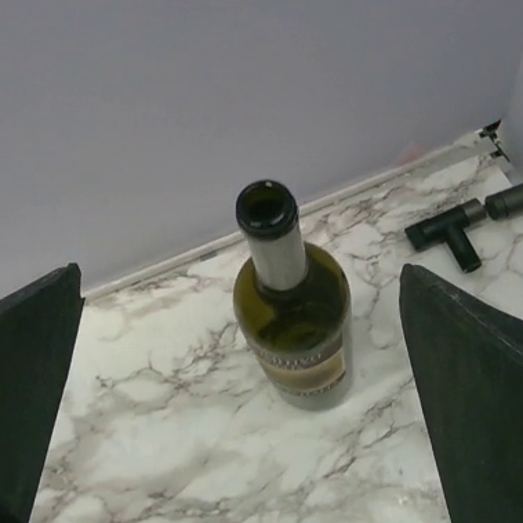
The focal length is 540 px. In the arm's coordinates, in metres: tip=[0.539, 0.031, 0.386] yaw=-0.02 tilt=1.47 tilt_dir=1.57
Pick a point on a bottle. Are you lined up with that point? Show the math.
Bottle: pixel (290, 289)
Going straight down, the gripper lands at: (329, 476)
Offset right in the image ≈ -0.001 m
Offset up in the image ≈ 0.064 m
Image right, in the arm's axes = (cos(yaw), sin(yaw)) = (cos(-0.02), sin(-0.02)) = (1.000, -0.020)
Image up, in the arm's axes = (-sin(yaw), cos(yaw)) = (0.020, 1.000)
Move = offset right · image right + offset up · image up = -0.001 · (1.000, -0.020) + 0.064 · (0.020, 1.000) = (0.000, 0.064) m
Goal = tip + move = (0.539, 0.031) + (0.000, 0.064) = (0.539, 0.095) m
Distance to move = √(0.000² + 0.064²) = 0.064 m
Lined up (within 0.02 m)? 0.064 ≥ 0.02, so no
